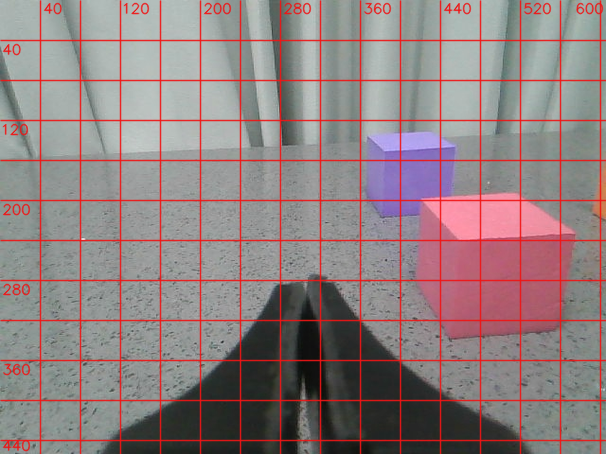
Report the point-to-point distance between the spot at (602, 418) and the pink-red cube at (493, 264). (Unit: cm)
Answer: 8 centimeters
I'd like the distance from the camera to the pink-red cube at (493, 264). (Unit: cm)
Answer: 23 centimeters
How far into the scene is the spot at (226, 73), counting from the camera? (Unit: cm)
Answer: 62 centimeters
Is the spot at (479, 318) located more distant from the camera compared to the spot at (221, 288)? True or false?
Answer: false
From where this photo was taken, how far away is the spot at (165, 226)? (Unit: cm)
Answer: 40 centimeters
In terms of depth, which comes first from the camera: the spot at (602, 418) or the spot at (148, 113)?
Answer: the spot at (602, 418)
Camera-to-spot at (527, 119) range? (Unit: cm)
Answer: 67 centimeters
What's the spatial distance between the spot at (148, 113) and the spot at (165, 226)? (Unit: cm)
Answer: 28 centimeters
